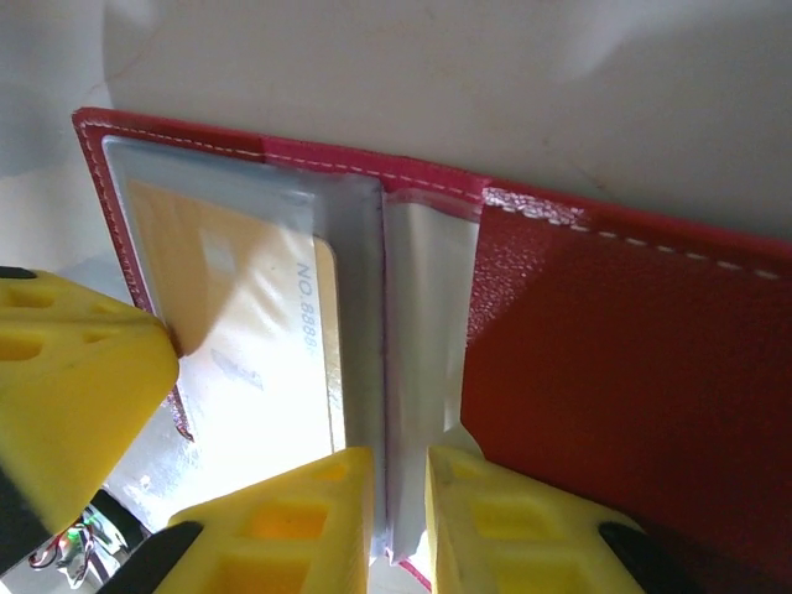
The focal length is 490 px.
How much do the fingers need to go left or right to get in line with the upstanding sleeve leaf located at x=408, y=309 (cm)? Answer: 0.1 cm to the right
distance from camera to the upstanding sleeve leaf located at x=408, y=309 (cm)? Answer: 7.9 cm
In the tool frame, what's the up-or-down component of the offset to the upstanding sleeve leaf located at x=408, y=309 from the tool axis (cm)? Answer: 3.5 cm up
